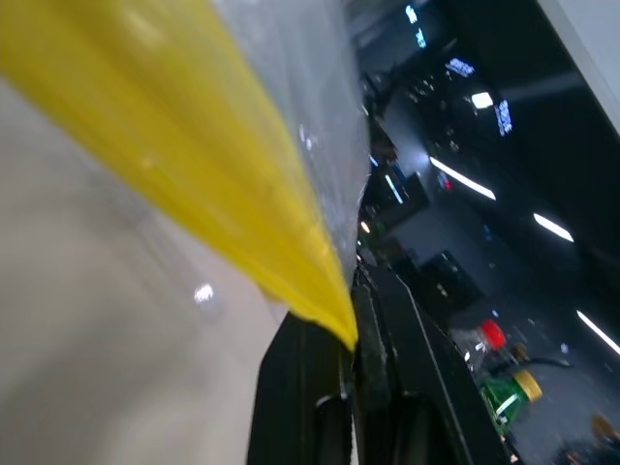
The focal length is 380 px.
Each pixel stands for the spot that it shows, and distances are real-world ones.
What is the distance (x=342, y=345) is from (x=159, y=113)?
0.051 meters

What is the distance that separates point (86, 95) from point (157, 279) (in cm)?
14.4

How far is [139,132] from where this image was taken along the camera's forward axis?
0.066 metres

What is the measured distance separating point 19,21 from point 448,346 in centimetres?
8.6

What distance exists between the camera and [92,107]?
62 mm

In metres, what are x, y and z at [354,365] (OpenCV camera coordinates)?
(0.008, 0.021, 0.061)

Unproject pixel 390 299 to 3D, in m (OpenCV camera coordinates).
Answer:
(0.016, 0.012, 0.070)

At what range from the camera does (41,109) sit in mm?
62

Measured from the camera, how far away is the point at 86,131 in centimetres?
6.2

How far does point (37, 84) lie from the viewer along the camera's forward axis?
5.9 cm

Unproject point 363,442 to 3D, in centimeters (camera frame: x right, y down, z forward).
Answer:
(0.9, 3.3, 6.1)

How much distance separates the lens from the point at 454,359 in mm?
61

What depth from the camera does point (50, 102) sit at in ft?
0.198

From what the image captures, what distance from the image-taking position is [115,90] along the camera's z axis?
6.3 cm

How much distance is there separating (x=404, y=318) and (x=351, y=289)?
0.040ft

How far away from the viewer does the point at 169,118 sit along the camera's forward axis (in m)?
0.068

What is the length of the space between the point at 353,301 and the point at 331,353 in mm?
13
